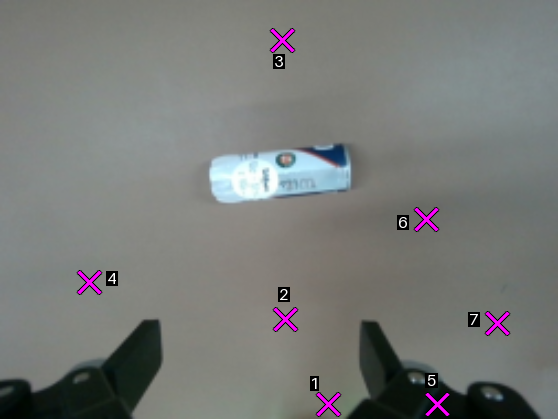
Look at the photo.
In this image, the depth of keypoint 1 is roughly 666mm.
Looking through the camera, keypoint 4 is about 620mm away.
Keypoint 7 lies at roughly 621mm from the camera.
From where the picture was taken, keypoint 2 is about 629mm away.
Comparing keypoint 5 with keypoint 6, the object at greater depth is keypoint 6.
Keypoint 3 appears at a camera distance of 523mm.
